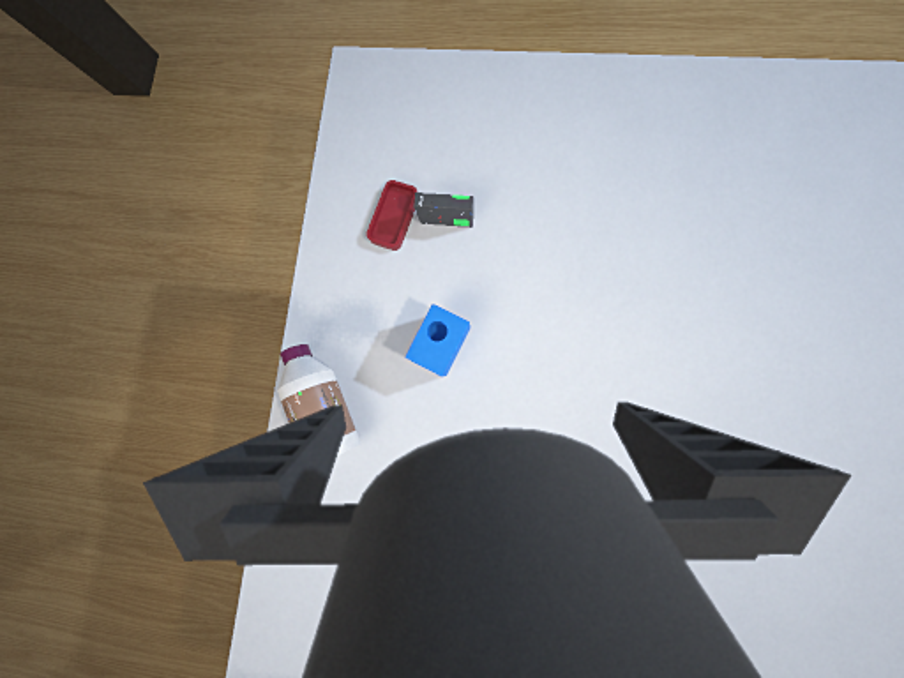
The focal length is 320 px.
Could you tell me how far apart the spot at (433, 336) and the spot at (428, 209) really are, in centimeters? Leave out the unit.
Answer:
14.0
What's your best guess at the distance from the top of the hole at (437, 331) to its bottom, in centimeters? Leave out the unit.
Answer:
2.0
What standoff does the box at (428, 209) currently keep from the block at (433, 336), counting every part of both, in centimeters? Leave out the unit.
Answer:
10.7
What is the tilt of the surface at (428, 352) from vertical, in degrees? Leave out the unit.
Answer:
90
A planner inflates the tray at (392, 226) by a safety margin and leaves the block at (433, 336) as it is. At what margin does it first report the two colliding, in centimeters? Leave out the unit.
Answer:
9.3
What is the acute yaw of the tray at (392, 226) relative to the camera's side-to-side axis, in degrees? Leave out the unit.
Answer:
70
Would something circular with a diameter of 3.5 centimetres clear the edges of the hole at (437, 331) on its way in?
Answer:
No.
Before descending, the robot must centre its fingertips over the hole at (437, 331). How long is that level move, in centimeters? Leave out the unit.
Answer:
7.0
